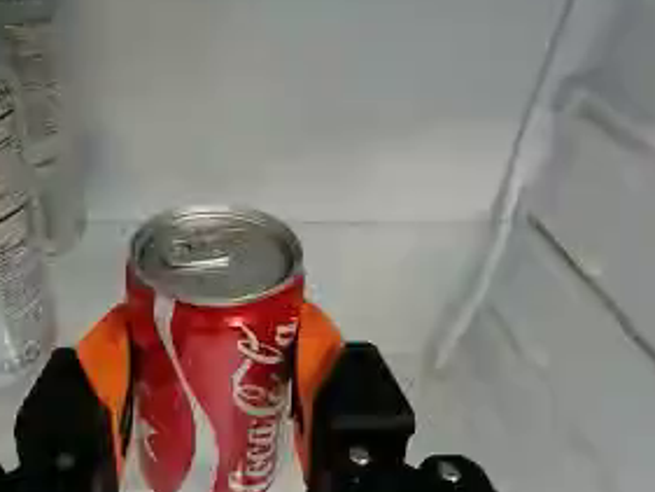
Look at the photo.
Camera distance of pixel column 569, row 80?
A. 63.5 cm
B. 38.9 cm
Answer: B
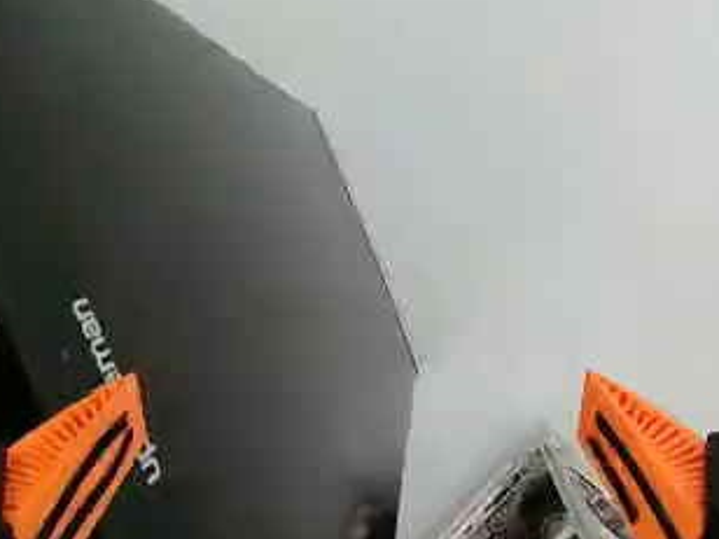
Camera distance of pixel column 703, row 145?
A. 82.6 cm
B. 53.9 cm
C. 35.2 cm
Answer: A
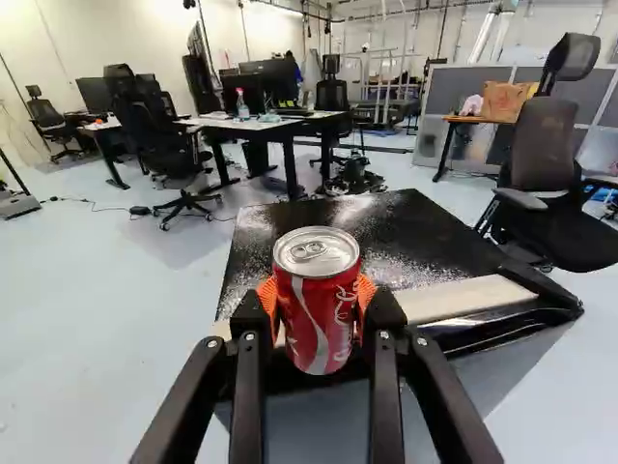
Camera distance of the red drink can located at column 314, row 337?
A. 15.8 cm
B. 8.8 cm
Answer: A
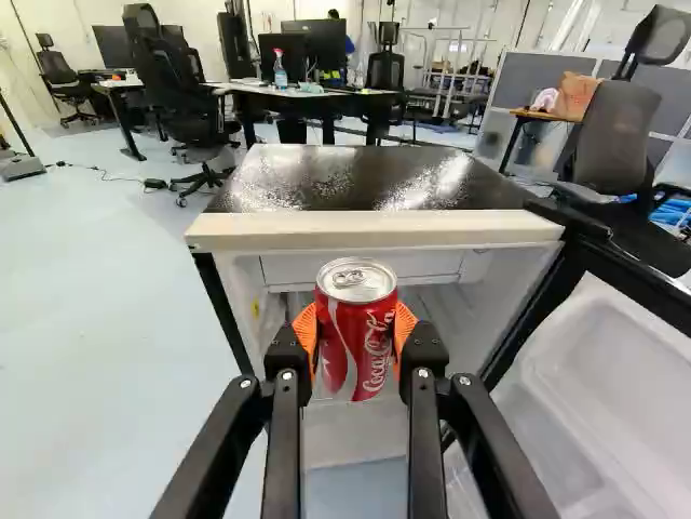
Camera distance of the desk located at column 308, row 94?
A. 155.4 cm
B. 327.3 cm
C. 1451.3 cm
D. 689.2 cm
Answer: A
